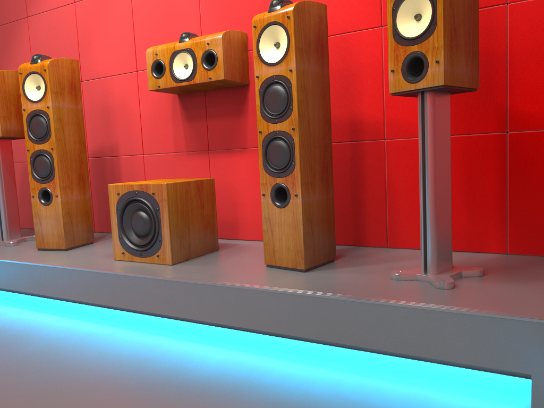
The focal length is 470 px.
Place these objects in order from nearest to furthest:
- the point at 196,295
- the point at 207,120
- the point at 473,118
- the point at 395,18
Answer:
the point at 395,18 → the point at 196,295 → the point at 473,118 → the point at 207,120

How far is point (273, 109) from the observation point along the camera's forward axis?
181 cm

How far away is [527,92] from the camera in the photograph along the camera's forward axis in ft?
6.06

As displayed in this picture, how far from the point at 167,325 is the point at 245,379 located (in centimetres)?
64

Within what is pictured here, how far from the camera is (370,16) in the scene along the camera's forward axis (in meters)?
2.12

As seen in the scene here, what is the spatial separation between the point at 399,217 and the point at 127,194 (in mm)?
1242

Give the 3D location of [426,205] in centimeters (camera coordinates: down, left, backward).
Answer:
(1, -52, -159)

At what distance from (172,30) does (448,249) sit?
194 cm

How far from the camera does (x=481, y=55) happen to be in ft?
6.28

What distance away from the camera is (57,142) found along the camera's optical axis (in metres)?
2.48

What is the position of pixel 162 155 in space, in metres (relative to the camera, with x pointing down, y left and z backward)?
(-0.29, 0.65, -2.81)

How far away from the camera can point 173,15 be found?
266 centimetres

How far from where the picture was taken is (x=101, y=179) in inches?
122

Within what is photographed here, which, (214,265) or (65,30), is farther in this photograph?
(65,30)

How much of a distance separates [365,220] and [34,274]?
1.60 metres

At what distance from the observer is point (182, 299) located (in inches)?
71.0

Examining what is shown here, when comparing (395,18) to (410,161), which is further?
(410,161)

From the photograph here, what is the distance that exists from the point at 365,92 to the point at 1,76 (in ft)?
6.88

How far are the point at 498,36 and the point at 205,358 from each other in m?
1.68

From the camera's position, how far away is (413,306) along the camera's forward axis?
1.36 meters

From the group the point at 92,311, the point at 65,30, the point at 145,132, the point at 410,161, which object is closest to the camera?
the point at 410,161

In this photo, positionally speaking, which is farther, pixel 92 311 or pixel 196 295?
pixel 92 311

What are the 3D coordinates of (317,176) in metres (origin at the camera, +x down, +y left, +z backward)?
(-0.11, -0.18, -1.86)
